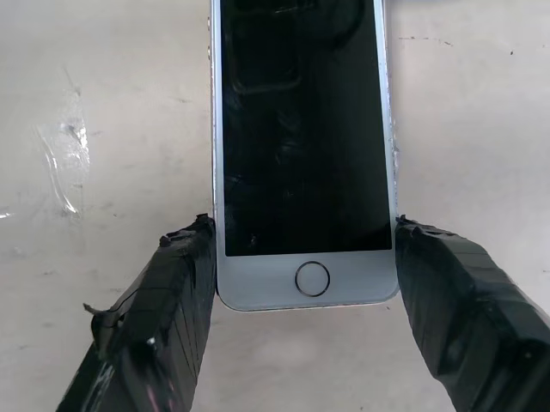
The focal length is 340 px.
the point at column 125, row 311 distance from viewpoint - 6 centimeters
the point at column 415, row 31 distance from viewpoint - 12 centimeters
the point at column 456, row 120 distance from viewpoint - 12 centimeters
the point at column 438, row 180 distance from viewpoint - 12 centimeters
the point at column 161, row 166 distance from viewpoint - 12 centimeters
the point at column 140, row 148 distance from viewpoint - 12 centimeters
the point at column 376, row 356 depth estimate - 11 centimeters
